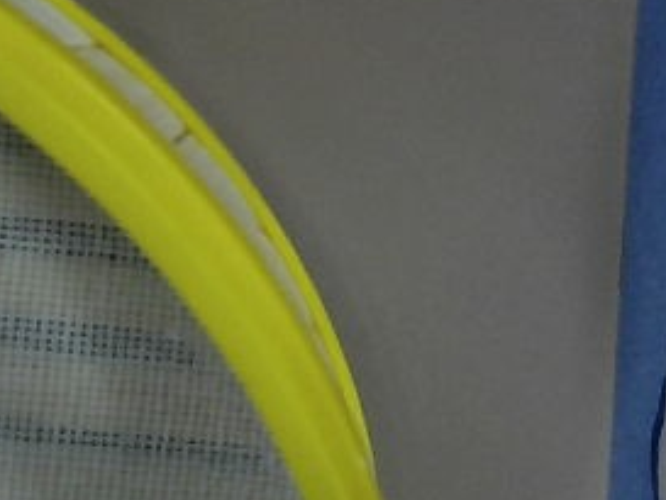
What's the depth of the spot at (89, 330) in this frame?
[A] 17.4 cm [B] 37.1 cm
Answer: A
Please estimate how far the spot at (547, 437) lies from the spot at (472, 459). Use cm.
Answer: 1.4 cm
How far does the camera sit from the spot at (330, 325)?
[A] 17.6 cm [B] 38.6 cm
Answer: A
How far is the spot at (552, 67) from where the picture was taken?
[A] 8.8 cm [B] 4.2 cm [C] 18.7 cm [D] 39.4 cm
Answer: C
